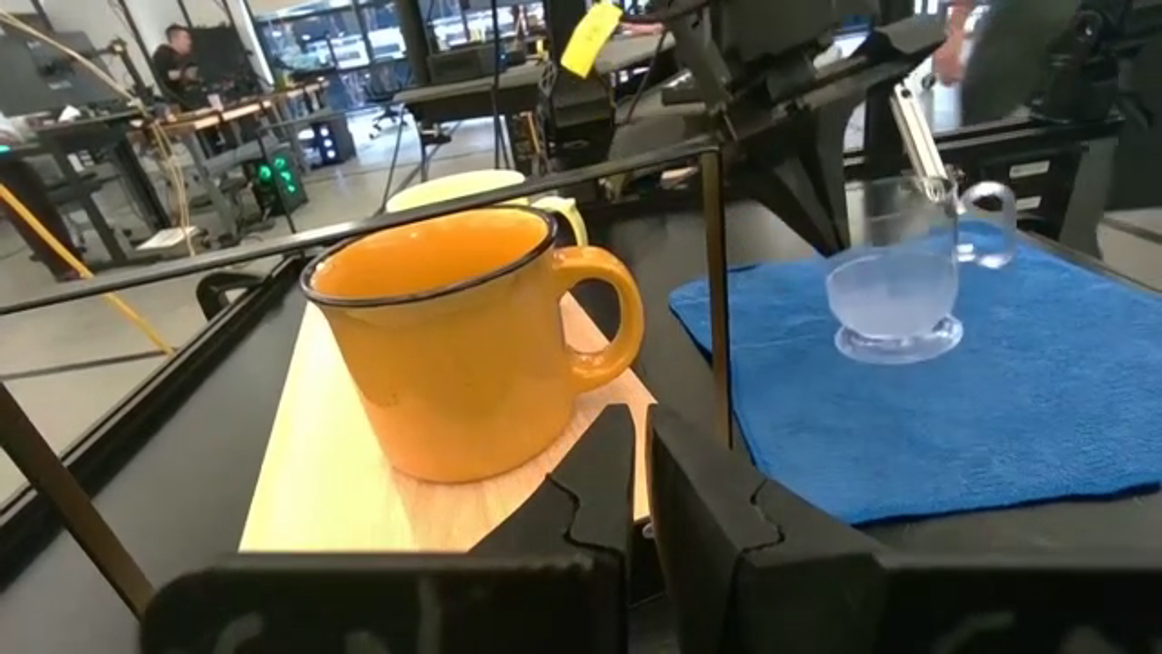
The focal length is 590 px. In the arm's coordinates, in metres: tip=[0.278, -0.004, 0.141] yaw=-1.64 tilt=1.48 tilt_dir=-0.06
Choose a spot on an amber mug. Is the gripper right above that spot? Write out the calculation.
Amber mug: at (462, 336)
Where the gripper would land: below the image
Offset right in the image ≈ -0.061 m
Offset up in the image ≈ 0.108 m
Image right, in the arm's axes = (cos(yaw), sin(yaw)) = (cos(-1.64), sin(-1.64)) = (-0.069, -0.998)
Image up, in the arm's axes = (-sin(yaw), cos(yaw)) = (0.998, -0.069)
Move = offset right · image right + offset up · image up = -0.061 · (-0.069, -0.998) + 0.108 · (0.998, -0.069) = (0.112, 0.053) m
Target = tip + move = (0.278, -0.004) + (0.112, 0.053) = (0.390, 0.049) m
Length of the move = √(0.112² + 0.053²) = 0.124 m
Lined up (within 0.02 m)? 0.124 ≥ 0.02, so no
